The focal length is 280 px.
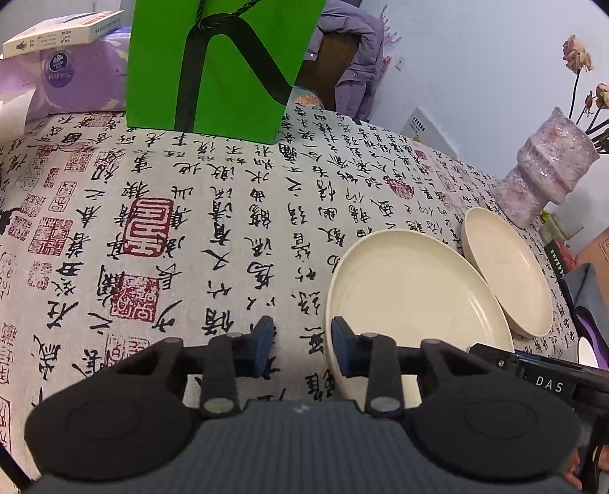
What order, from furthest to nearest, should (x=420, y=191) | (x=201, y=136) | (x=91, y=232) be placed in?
(x=420, y=191), (x=201, y=136), (x=91, y=232)

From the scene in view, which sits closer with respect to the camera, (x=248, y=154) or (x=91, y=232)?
(x=91, y=232)

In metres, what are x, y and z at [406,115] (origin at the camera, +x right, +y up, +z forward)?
(0.576, 0.764, 1.380)

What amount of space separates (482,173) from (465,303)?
0.444 metres

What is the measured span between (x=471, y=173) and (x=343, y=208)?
0.406 m

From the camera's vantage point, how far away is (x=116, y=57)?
0.200 metres

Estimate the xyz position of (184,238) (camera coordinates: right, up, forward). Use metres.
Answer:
(-0.089, 0.010, 0.201)

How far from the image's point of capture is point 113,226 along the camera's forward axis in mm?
183

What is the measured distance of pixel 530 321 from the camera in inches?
11.34

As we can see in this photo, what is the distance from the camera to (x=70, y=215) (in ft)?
0.562

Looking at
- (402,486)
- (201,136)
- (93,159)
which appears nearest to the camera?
(402,486)

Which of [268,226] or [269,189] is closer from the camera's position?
[268,226]

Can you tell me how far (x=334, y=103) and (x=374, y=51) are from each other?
24.4 centimetres

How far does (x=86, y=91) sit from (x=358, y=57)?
2.795 ft

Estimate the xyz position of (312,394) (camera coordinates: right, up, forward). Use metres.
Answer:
(0.006, -0.091, 0.166)

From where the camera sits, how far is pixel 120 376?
60 mm

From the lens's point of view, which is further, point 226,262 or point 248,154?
point 248,154

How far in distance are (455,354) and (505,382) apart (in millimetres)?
27

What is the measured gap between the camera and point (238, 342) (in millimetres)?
99

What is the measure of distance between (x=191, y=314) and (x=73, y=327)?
0.084 metres

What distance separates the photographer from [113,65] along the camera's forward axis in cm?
20.6

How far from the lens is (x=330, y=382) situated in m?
0.175

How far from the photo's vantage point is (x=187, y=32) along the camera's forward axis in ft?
0.613
